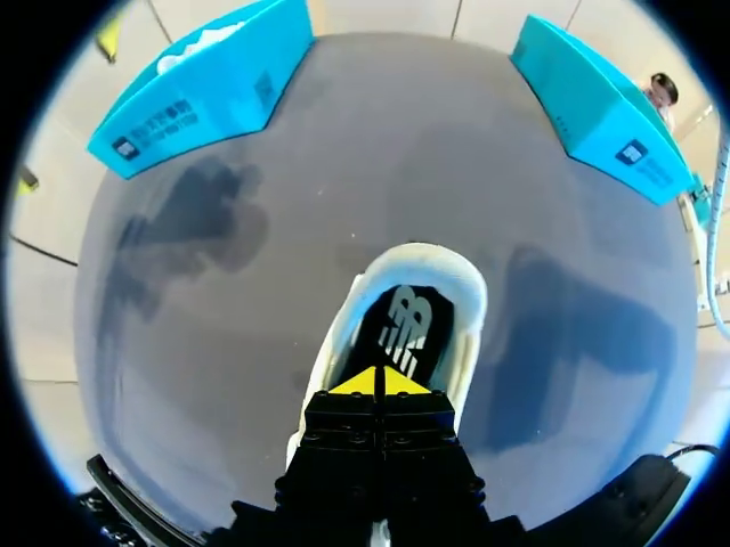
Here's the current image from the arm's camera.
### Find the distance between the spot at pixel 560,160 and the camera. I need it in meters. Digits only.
0.225

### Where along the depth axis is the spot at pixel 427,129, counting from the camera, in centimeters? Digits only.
22.6

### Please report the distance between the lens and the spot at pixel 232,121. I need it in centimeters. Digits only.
19.9

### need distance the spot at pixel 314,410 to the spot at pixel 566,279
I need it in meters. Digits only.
0.253

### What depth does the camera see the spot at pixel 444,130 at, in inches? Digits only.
8.9

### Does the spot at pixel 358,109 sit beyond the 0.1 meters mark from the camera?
Yes.

